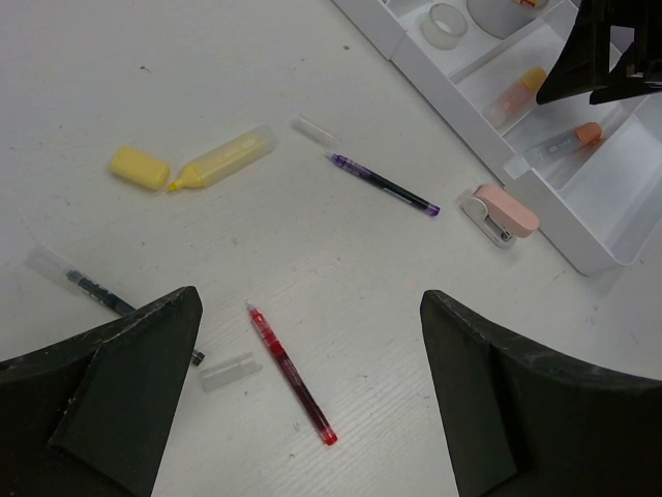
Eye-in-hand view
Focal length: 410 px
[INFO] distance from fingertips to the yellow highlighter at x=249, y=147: 238 millimeters
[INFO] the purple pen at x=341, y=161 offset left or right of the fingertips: right by 21 millimeters
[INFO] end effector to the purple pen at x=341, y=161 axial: 223 millimeters
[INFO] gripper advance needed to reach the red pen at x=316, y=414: 16 millimeters
